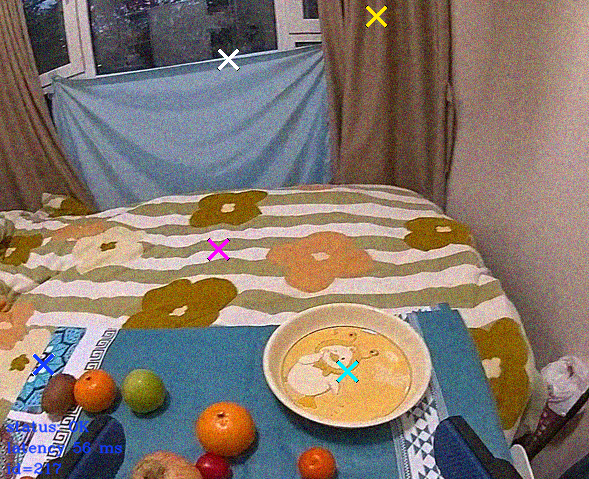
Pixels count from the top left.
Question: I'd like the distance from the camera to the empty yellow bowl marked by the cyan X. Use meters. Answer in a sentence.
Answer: I'd say 0.422 meters.

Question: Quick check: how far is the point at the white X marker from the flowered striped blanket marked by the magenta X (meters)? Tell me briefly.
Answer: About 0.930 meters, straight-line.

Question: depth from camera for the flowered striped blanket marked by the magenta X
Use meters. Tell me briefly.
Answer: Around 1.081 meters.

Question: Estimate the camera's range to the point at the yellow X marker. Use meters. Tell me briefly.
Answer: 1.233 meters or so.

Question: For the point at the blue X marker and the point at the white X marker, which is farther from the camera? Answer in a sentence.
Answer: That would be the point at the white X marker.

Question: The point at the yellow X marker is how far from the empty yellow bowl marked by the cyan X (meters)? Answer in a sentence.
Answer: I'd say 1.358 meters.

